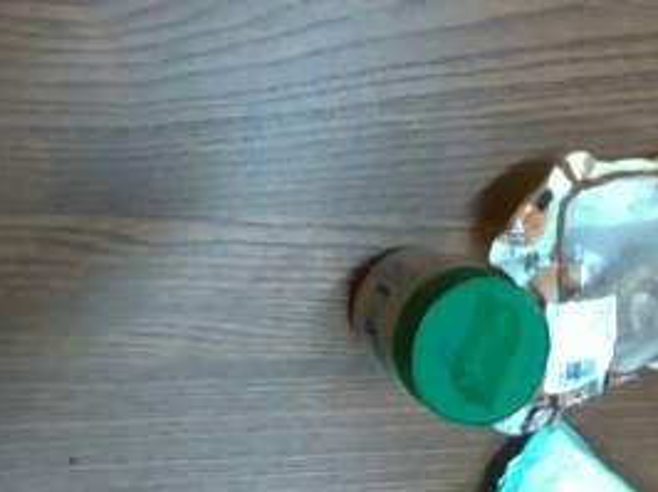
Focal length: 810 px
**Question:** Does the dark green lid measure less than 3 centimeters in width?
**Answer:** Nope.

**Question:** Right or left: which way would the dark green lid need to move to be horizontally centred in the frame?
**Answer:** left

